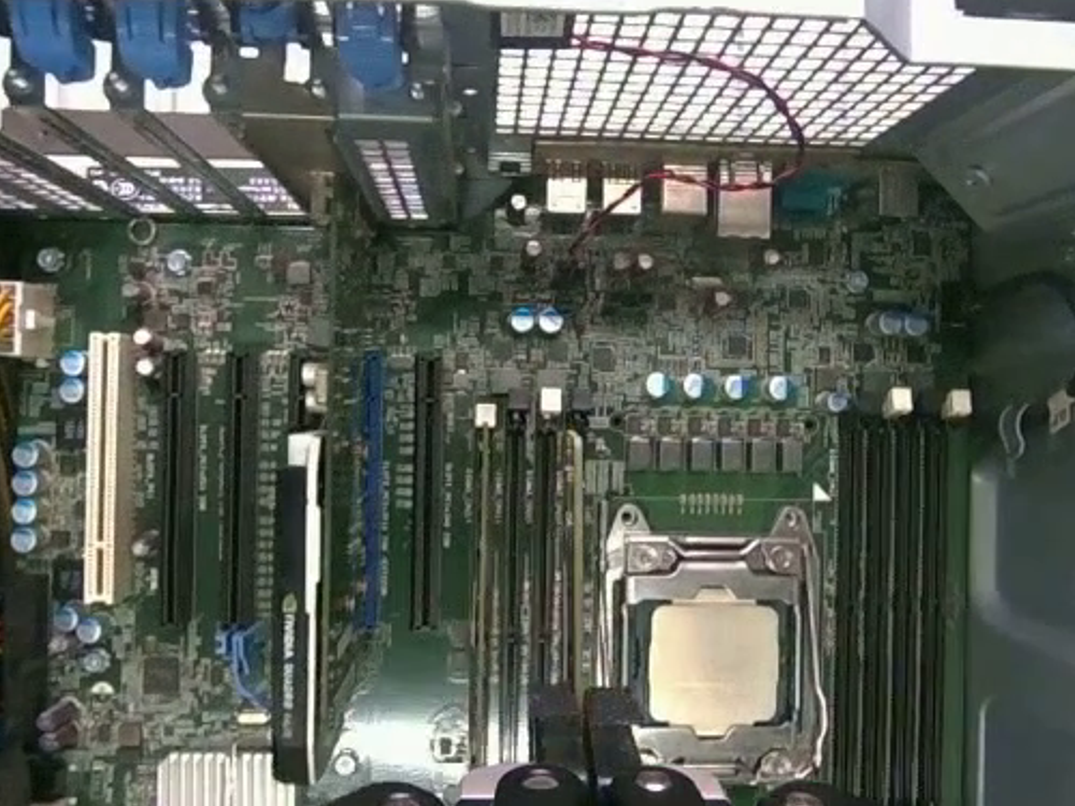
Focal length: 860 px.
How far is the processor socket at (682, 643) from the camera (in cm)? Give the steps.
Physical size ≈ 7.3 cm
Edge pixels: (603, 643), (818, 643)
Apparent size = 818 - 603 = 215 px
Depth = focal length · physical size / apparent size = 860 · 7.3 / 215 = 29.2 cm
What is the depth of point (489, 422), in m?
0.267
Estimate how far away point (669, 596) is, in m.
0.282
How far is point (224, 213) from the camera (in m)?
0.275
